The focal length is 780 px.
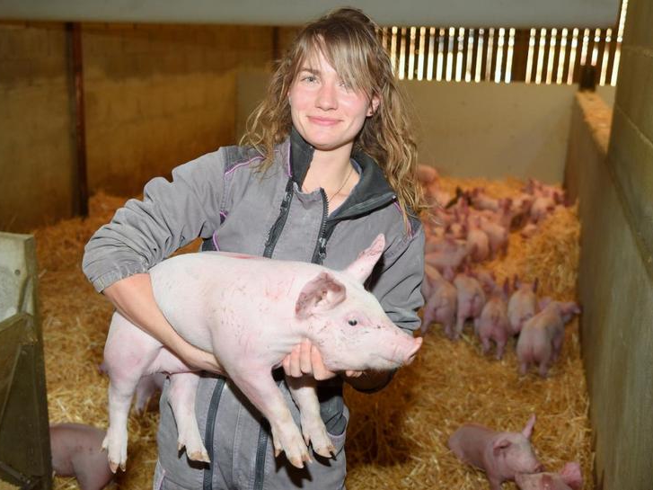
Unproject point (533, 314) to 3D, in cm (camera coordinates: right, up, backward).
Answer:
(128, -43, -481)

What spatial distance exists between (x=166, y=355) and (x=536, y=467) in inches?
79.2

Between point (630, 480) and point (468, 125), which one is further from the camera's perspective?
point (468, 125)

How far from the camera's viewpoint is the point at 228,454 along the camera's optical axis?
193 cm

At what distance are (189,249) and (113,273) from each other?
4203 mm

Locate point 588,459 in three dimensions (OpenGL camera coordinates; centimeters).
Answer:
(118, -97, -351)

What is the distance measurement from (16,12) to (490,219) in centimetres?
433

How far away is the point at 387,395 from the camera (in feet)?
13.4

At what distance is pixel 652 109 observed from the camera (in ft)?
9.85

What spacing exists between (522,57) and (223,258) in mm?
9125

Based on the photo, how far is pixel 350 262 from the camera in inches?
74.8

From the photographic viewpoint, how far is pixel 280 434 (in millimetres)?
1637

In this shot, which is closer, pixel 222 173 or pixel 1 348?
pixel 222 173

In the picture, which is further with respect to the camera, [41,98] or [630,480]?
[41,98]

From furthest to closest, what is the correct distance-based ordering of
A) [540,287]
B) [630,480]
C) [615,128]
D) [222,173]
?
[540,287] > [615,128] > [630,480] > [222,173]

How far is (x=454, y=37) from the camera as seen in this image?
10127 millimetres

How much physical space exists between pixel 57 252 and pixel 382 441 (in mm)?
3226

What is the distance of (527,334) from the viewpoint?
445cm

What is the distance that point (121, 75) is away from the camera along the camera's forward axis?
722cm

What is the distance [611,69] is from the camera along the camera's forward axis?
9629 millimetres

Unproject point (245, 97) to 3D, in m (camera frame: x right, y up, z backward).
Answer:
(-1.01, 1.83, -9.66)

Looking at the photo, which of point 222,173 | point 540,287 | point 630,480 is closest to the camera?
point 222,173

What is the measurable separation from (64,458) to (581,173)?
16.1 feet
